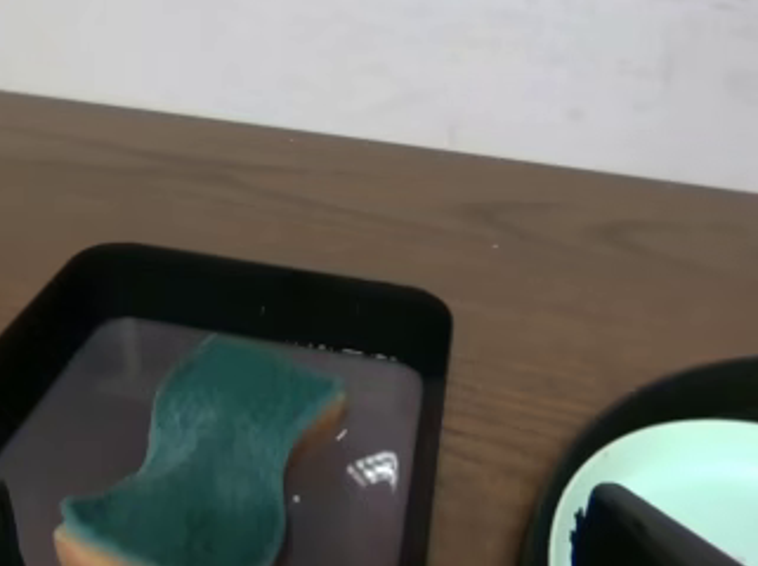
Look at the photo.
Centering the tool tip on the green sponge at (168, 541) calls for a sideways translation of 0.042 m to the left.
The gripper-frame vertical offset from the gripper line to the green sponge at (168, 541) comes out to 0.124 m down.
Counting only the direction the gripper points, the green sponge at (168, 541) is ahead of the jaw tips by 0.113 m.
